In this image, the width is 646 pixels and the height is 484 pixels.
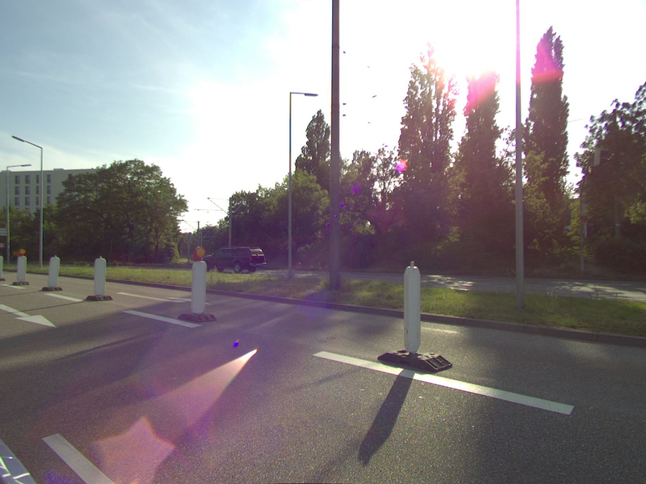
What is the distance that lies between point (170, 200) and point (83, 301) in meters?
41.8

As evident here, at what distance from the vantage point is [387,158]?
1459 inches

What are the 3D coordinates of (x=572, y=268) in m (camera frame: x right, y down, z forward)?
(14.16, 1.47, 23.46)

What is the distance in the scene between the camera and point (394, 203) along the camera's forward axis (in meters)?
33.1

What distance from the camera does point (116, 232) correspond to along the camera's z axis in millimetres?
49509

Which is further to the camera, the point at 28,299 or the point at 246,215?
the point at 246,215

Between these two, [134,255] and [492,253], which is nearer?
[492,253]

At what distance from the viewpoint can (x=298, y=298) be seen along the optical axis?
34.5ft

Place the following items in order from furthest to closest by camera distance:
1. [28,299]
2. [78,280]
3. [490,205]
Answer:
[490,205]
[78,280]
[28,299]

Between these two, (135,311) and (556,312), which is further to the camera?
(135,311)

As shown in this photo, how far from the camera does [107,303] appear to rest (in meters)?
10.7

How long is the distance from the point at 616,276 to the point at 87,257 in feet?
198

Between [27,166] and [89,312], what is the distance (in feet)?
108

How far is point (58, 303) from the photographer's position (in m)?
11.2

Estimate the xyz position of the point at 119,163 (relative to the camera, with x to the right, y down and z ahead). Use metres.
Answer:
(-25.99, -9.74, 50.41)

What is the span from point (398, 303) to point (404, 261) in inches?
842

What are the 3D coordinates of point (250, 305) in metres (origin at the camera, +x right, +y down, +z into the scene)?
(-1.85, 1.56, 10.17)

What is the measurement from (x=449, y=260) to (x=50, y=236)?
57.1m

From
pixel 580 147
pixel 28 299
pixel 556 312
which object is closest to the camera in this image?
pixel 556 312

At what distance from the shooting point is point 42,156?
89.1ft

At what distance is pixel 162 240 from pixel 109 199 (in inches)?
297

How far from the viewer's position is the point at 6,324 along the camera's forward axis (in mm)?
7901

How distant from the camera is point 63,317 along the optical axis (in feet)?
28.3
